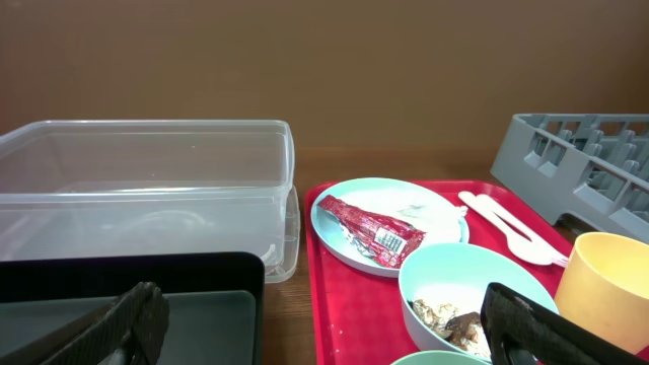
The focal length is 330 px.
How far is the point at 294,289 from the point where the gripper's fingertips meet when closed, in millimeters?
238

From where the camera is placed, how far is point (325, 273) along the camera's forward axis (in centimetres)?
33.9

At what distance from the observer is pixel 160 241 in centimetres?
29.6

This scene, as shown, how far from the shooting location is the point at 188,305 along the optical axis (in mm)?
295

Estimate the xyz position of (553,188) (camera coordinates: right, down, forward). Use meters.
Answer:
(0.303, 0.007, 0.432)

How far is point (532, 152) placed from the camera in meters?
0.471

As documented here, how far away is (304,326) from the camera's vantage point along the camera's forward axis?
0.934 feet

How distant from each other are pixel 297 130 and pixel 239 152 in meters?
0.191

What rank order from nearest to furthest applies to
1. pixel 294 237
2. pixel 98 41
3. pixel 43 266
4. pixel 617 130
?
pixel 43 266, pixel 294 237, pixel 98 41, pixel 617 130

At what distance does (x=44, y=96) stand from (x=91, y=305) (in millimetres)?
436

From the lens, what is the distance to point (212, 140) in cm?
43.3

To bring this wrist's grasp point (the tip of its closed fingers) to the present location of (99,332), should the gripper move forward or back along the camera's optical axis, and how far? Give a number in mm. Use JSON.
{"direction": "back", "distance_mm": 27}

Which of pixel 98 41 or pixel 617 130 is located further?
pixel 617 130

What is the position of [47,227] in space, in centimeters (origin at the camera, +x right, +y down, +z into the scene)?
(-23.6, 3.8, 27.6)

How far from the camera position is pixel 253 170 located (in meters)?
0.462

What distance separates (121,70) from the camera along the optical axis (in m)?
0.533

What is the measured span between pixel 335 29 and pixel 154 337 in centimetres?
54.7

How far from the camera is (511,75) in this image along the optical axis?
2.025 feet

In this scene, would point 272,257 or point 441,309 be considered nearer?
point 441,309

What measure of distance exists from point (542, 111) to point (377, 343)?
620 millimetres

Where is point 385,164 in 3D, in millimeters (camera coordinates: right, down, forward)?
(105, -32, 570)

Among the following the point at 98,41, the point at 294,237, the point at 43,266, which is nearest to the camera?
the point at 43,266

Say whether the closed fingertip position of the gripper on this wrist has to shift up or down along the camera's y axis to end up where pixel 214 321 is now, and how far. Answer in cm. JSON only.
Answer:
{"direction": "down", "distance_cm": 8.7}

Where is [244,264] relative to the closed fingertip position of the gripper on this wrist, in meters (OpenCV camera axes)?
(-0.071, 0.040, 0.202)

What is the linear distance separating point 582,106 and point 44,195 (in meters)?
0.871

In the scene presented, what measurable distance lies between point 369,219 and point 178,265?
0.200 meters
